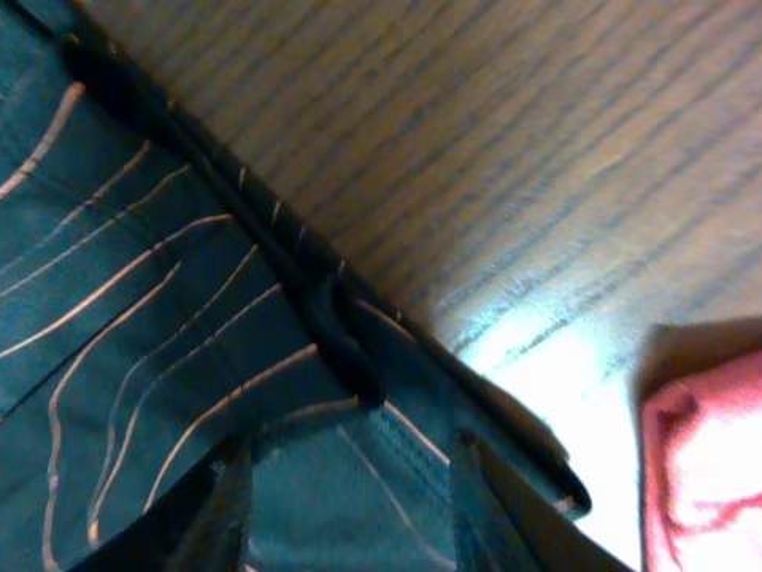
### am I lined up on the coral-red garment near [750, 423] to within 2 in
Nope

